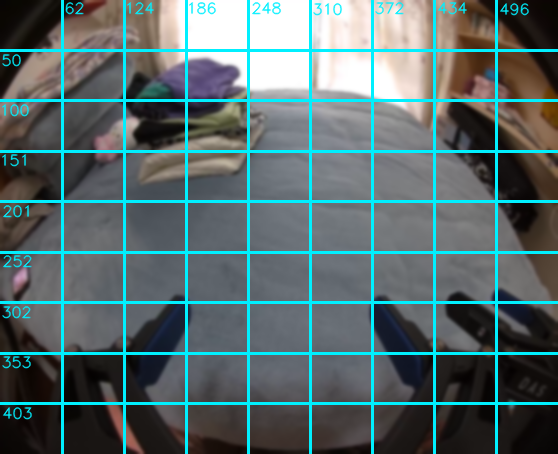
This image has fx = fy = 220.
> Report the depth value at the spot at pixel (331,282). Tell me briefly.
I'd estimate 271 millimeters.
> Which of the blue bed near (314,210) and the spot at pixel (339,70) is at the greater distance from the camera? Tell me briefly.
the spot at pixel (339,70)
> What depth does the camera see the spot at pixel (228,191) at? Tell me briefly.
Around 373 millimeters.
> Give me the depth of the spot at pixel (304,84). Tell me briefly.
The camera is 1024 millimeters from the spot at pixel (304,84).
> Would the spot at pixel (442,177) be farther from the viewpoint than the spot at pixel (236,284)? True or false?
True.
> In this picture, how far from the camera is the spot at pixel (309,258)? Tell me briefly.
About 295 millimeters.
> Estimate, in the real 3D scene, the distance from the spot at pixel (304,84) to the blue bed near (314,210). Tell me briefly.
I'd say 1080 millimeters.
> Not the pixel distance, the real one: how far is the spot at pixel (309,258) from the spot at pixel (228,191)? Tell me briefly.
It's about 188 millimeters.
